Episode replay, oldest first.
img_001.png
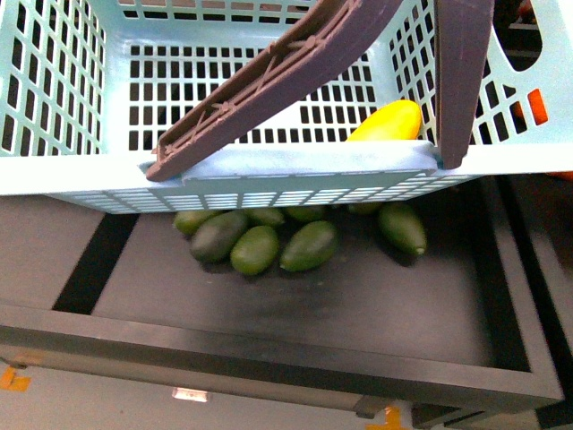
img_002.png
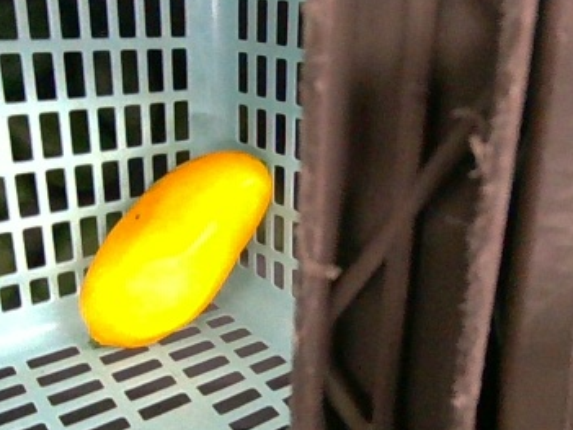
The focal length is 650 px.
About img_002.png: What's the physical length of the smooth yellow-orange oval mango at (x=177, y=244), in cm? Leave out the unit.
10.8

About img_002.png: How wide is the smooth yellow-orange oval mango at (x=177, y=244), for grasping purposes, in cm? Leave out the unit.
5.6

